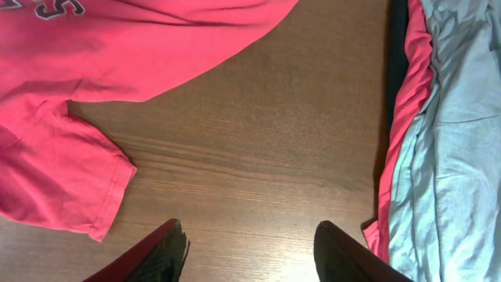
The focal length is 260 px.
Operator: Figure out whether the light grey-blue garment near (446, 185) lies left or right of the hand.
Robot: From the hand's current position, the light grey-blue garment near (446, 185) is to the right.
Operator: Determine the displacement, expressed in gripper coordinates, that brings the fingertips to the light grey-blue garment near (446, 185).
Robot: Using the gripper's own axes, the move from the fingertips to the light grey-blue garment near (446, 185) is 9.8 inches right, 4.4 inches down and 7.7 inches forward.
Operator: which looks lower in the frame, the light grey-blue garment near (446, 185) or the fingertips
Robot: In the frame, the fingertips appear lower than the light grey-blue garment near (446, 185).
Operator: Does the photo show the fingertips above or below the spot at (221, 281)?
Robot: The fingertips appear above the spot at (221, 281) in the photo.
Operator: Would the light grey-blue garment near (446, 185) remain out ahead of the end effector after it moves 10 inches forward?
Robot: nope
